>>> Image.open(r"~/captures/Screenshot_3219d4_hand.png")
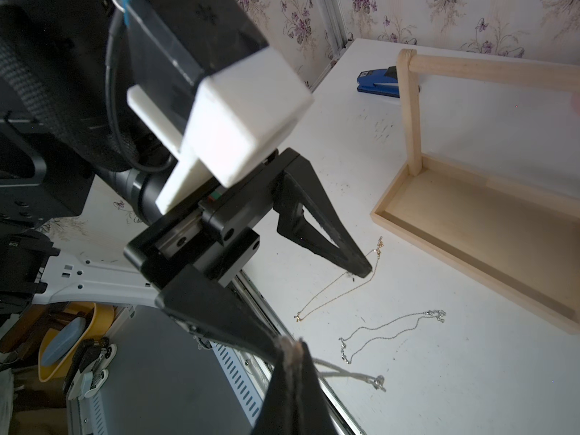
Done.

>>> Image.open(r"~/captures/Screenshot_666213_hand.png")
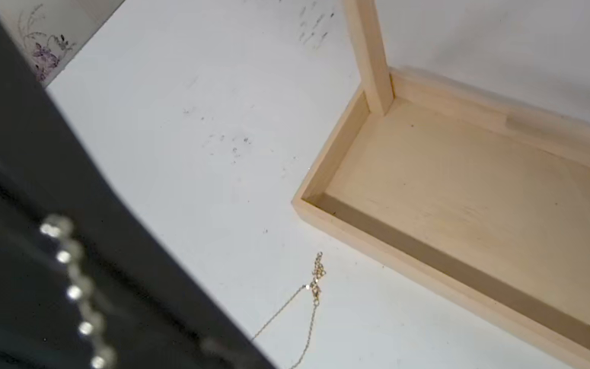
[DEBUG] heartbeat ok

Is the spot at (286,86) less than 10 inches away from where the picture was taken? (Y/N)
N
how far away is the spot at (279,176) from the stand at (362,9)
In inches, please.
7.0 inches
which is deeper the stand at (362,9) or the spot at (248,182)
The spot at (248,182)
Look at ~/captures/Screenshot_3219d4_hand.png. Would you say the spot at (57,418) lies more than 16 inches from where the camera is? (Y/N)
Y
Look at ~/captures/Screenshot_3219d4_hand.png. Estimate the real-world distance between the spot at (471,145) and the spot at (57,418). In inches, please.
46.4 inches
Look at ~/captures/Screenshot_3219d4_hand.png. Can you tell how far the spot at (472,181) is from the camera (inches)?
17.3 inches
